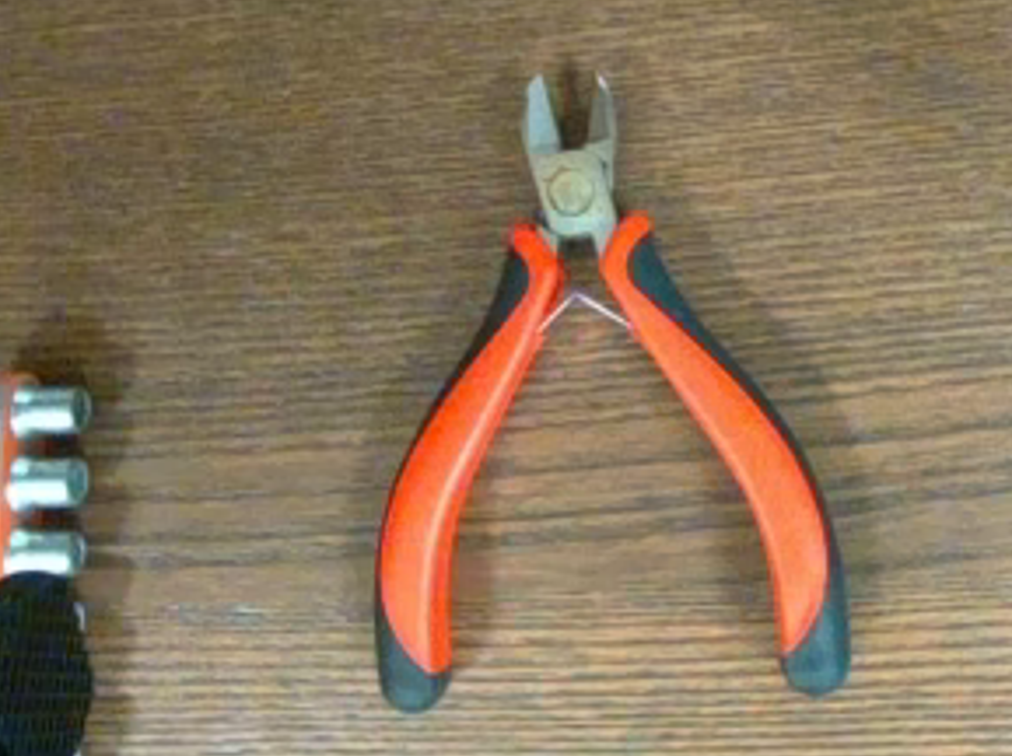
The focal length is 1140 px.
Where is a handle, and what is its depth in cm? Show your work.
Pixel: (733, 411)
Edges: (635, 215), (845, 677)
Span in pixels = √((845 - 635)² + (677 - 215)²) = 507 px
Real span ≈ 8.0 cm
Distance from the camera = focal length × real span / span in pixels = 1140 × 8.0 / 507 = 18.0 cm
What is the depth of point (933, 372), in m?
0.191
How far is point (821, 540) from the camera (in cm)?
17.8
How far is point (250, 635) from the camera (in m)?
0.200
